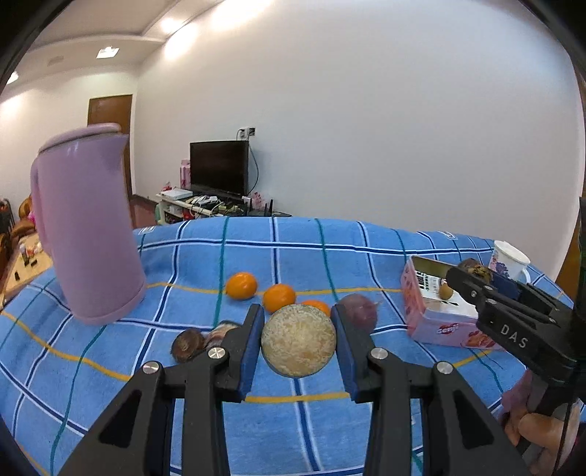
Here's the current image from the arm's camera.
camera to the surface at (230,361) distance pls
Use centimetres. 7.4 cm
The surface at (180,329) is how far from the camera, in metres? 0.216 m
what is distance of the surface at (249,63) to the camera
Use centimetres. 139.8 cm
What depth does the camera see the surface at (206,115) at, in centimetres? 184.3 cm
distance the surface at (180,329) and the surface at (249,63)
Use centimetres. 208.9 cm
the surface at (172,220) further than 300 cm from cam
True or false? False
